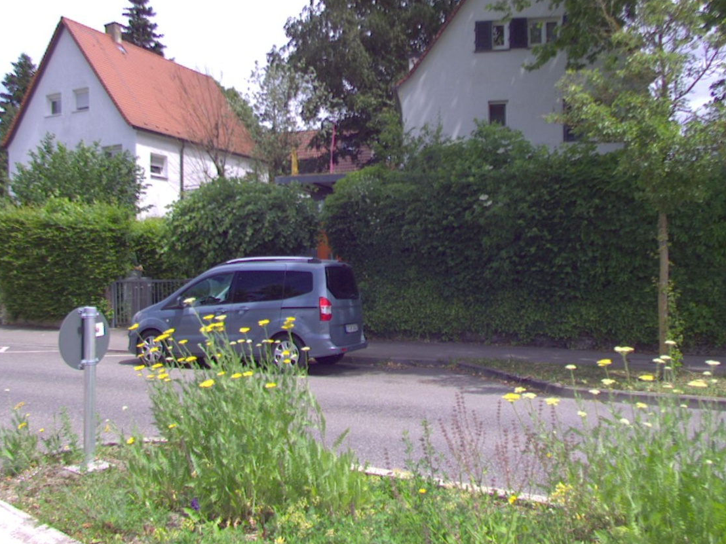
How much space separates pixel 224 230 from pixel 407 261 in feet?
13.3

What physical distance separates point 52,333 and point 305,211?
7653 mm

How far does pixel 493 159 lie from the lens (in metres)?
12.2

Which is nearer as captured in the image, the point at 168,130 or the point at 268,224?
the point at 268,224

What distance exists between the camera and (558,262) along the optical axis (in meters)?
11.4

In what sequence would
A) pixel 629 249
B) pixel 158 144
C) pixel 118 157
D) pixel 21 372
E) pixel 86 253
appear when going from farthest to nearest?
pixel 158 144 → pixel 118 157 → pixel 86 253 → pixel 629 249 → pixel 21 372

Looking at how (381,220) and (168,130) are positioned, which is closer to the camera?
(381,220)

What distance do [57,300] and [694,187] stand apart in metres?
15.1

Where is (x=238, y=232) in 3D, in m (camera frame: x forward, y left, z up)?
(13.82, 2.63, 0.82)

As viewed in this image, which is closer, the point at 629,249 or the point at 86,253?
the point at 629,249

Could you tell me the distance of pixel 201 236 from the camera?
1411 cm

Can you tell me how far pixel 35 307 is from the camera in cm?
1732

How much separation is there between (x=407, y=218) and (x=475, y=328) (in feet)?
7.98

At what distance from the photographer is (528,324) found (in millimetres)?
11973

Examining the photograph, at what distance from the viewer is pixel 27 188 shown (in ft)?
75.7

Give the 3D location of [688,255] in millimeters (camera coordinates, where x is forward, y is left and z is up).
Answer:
(10818, -5332, 267)

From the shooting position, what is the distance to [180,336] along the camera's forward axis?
1044 cm

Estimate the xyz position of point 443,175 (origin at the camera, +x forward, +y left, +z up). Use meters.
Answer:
(12.12, -1.50, 1.75)

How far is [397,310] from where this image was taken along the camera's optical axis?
13.0 metres

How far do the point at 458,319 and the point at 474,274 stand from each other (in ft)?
2.95

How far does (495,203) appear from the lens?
11.8 m

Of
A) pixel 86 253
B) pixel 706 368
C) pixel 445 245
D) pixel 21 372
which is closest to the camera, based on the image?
pixel 706 368

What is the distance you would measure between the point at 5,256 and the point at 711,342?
55.4ft
